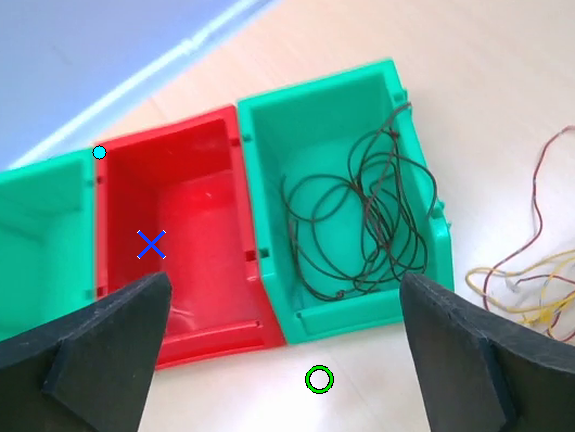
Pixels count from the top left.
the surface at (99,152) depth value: 33.9 centimetres
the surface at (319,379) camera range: 31.7 centimetres
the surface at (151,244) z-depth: 36.8 centimetres
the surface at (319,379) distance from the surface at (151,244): 18.0 centimetres
